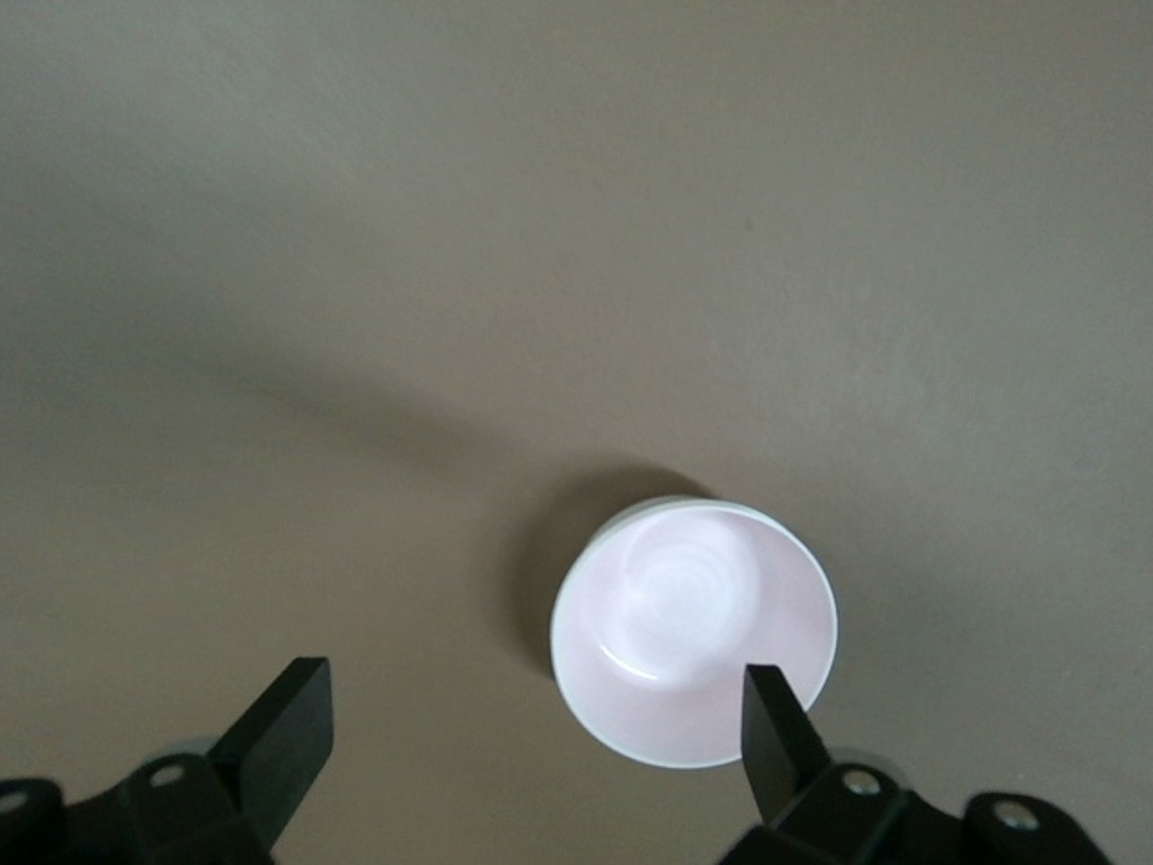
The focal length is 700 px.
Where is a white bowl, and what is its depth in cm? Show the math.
Pixel: (690, 590)
Edge pixels: (574, 710), (802, 546)
Apparent size = √((802 − 574)² + (710 − 546)²) = 281 px
Actual size ≈ 11.5 cm
Distance = focal length × actual size ÷ apparent size = 700 × 11.5 ÷ 281 = 28.6 cm
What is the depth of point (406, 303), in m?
0.298
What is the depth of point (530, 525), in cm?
31.8
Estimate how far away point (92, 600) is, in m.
0.314
